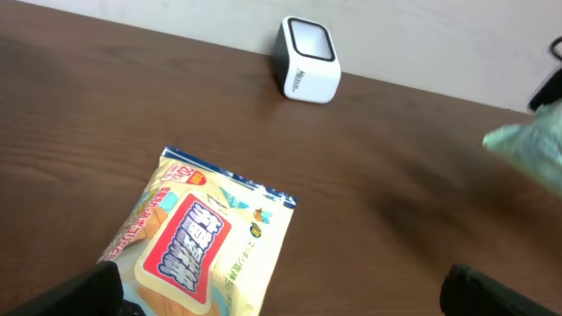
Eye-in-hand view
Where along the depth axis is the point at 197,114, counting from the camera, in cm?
41.5 centimetres
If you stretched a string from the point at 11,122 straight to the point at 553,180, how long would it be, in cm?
42.7 centimetres
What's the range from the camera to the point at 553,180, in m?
0.195 metres
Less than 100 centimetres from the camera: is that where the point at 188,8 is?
yep
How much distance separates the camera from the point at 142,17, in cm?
53.6 centimetres
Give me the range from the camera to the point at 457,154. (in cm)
56.6 centimetres
